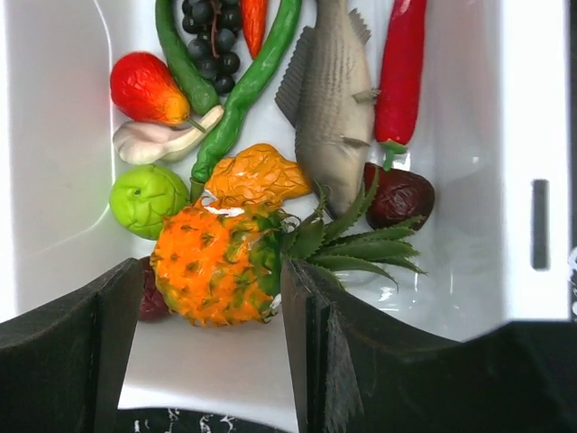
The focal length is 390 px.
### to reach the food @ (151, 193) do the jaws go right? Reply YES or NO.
NO.

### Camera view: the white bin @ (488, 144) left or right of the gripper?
Right.

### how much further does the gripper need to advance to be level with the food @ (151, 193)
13.8 centimetres.

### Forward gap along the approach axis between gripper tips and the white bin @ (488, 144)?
5.7 centimetres.

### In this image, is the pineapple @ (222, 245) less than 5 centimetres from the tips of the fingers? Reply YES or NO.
NO.

